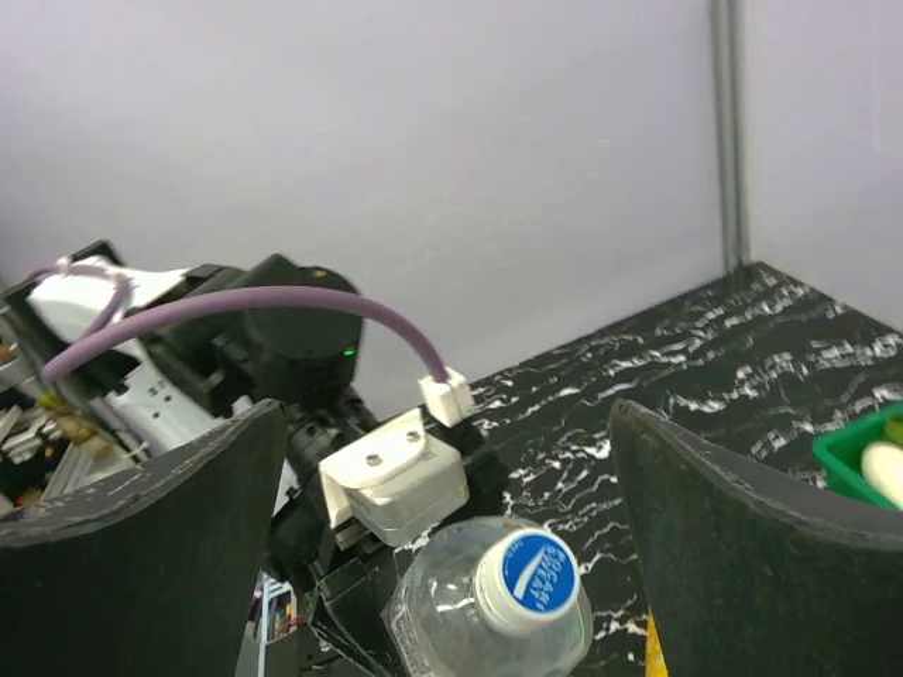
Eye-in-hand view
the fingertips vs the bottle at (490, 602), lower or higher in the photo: Higher.
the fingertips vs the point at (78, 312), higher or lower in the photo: Lower.
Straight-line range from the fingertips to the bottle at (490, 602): 77 mm.
